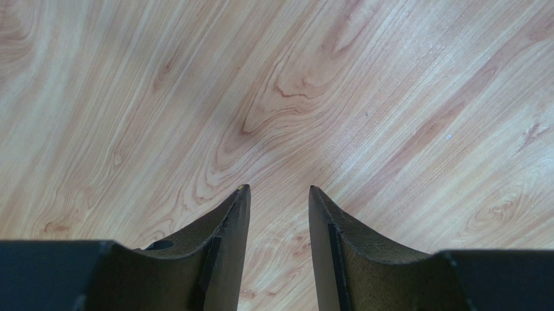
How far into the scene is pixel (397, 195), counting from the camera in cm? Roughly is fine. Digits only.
23
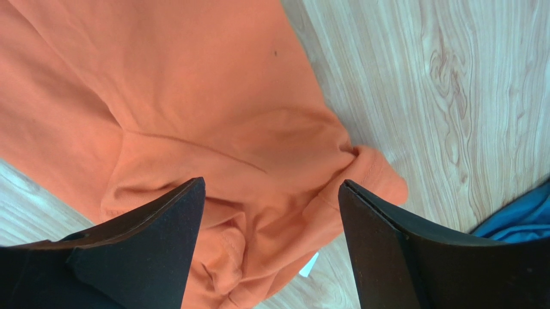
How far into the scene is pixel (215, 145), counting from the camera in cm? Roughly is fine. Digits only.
20
